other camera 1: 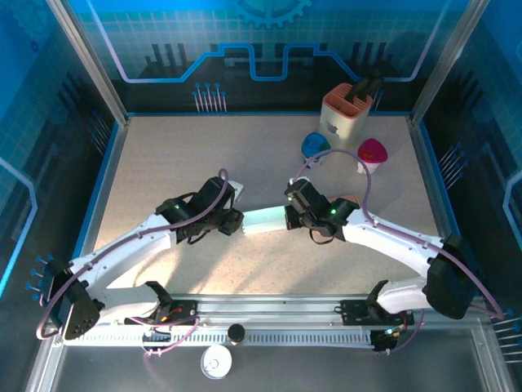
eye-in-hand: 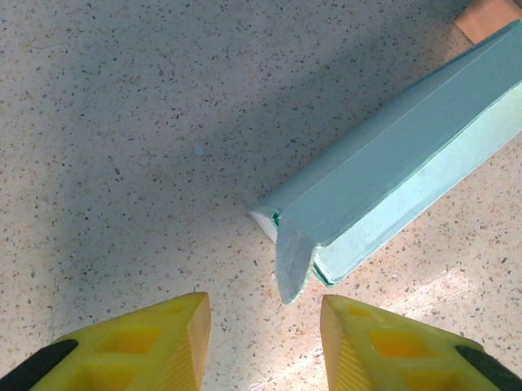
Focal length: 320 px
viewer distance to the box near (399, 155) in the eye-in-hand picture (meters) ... 0.140
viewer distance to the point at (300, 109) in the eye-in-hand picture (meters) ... 0.251
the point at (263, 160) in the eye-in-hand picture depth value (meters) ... 0.244
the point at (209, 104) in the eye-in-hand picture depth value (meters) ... 0.249
